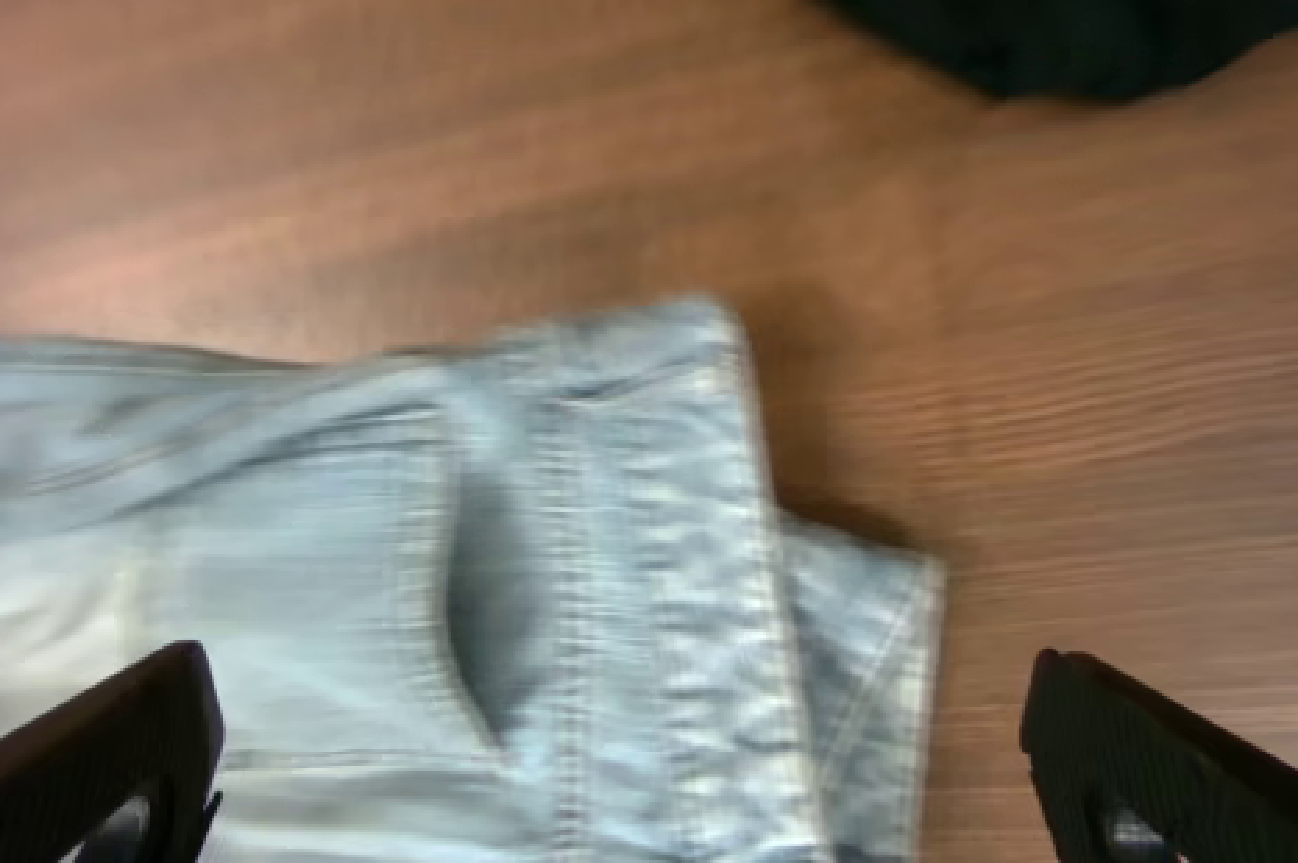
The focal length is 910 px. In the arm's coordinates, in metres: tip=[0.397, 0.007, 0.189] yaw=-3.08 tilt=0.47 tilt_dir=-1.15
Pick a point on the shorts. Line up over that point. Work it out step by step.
Shorts: at (591, 588)
Going straight down, the gripper lands at: (743, 486)
Gap right in the picture ≈ -0.045 m
Gap up in the picture ≈ -0.032 m
Picture right, in the arm's axes = (cos(yaw), sin(yaw)) = (cos(-3.08), sin(-3.08)) = (-0.998, -0.062)
Picture up, in the arm's axes = (-sin(yaw), cos(yaw)) = (0.062, -0.998)
Move = gap right × picture right + gap up × picture up = -0.045 × (-0.998, -0.062) + (-0.032) × (0.062, -0.998) = (0.043, 0.035) m
Goal = tip + move = (0.397, 0.007) + (0.043, 0.035) = (0.440, 0.042) m
Length of the move = √(0.043² + 0.035²) = 0.055 m
Lined up already (within 0.02 m)? 0.055 ≥ 0.02, so no
